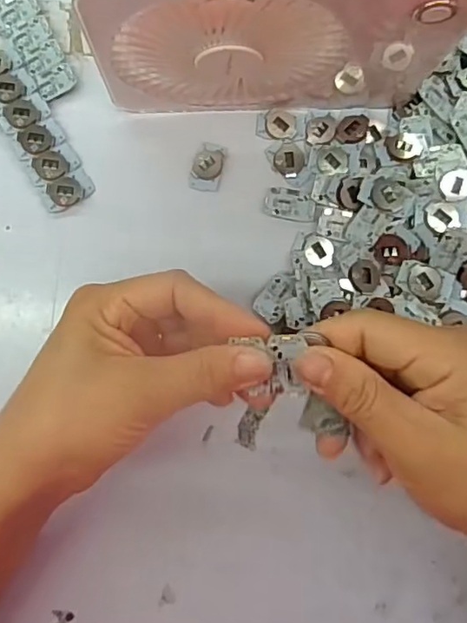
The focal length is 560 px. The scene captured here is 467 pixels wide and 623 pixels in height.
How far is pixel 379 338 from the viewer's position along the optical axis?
0.803ft

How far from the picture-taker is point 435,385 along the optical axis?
23.8 cm

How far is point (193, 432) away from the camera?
334mm

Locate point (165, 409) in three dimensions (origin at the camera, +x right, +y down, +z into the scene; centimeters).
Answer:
(-2.9, 3.9, 24.3)

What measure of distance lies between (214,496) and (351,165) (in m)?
0.205

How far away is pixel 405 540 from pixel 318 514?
0.156 ft

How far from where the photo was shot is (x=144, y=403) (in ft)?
0.790

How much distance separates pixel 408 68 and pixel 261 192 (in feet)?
0.389

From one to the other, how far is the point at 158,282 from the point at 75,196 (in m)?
0.111

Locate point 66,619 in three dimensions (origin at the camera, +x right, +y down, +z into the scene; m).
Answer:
(-0.091, 0.162, 0.330)

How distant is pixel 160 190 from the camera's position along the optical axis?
33.6 cm

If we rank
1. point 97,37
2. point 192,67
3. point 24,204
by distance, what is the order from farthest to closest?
point 24,204 → point 192,67 → point 97,37

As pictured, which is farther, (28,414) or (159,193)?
(159,193)

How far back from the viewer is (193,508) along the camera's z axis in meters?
0.333

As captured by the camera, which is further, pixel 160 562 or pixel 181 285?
pixel 160 562

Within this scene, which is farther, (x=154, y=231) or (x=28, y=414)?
(x=154, y=231)

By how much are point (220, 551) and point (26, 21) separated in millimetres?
333

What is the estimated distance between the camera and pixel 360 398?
0.786 feet

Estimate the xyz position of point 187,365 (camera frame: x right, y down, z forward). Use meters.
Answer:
(-0.020, 0.021, 0.245)

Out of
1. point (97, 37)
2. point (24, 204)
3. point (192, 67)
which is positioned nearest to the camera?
point (97, 37)

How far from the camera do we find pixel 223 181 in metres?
0.333

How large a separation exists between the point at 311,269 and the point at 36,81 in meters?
0.202

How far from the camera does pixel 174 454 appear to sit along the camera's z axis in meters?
0.333
